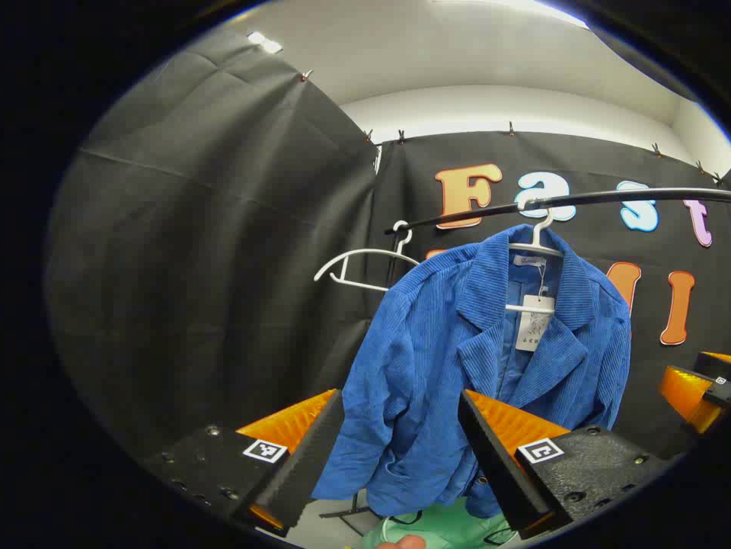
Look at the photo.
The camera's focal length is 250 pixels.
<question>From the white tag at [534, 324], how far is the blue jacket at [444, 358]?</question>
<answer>0.140 metres</answer>
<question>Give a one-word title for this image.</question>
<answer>Jacket</answer>
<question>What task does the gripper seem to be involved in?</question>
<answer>It seems to be handling clothing on a hanging rail.</answer>
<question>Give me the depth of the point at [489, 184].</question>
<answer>0.825 metres</answer>
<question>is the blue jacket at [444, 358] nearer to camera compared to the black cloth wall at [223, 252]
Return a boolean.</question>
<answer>true</answer>
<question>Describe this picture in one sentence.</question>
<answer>A blue corduroy jacket hangs on a white hanger from a dark rail in front of black cloth with colorful letters, with black and orange gripper parts in the foreground.</answer>
